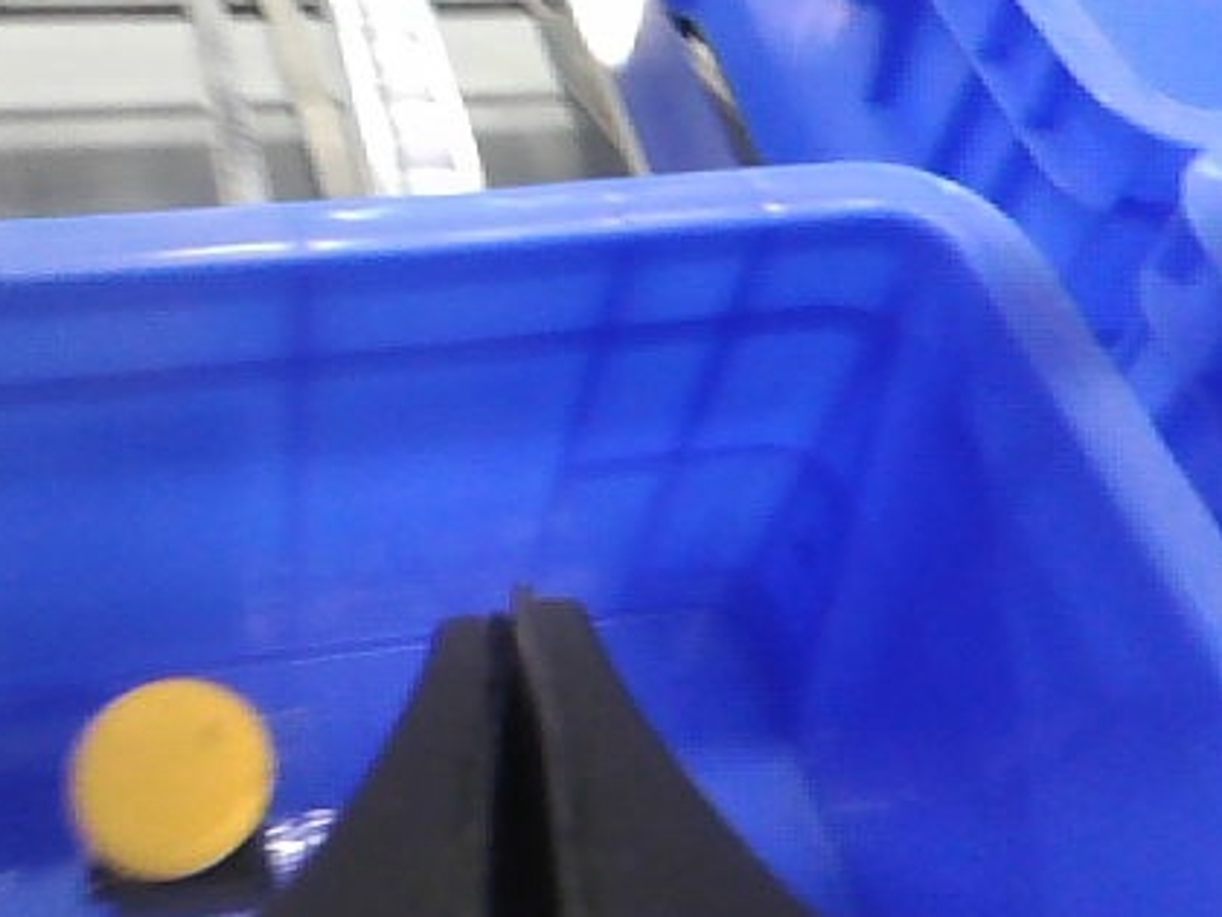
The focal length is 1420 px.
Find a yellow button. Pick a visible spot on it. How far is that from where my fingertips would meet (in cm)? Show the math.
Where the fingertips would meet: pixel (514, 716), depth ~ 11.7 cm
Yellow button: pixel (176, 764), depth ~ 27.7 cm
Forward = object depth - fingertip depth = 27.7 - 11.7 = 16.0 cm
Right of the fingertips ~ -6.5 cm
Down from the fingertips ~ 5.2 cm
Distance = sqrt(forward**2 + right**2 + down**2) = sqrt(16.0**2 + (-6.5)**2 + 5.2**2) = 18.0 cm
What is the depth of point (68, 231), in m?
0.251
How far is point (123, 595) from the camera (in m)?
0.329
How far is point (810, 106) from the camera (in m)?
0.471
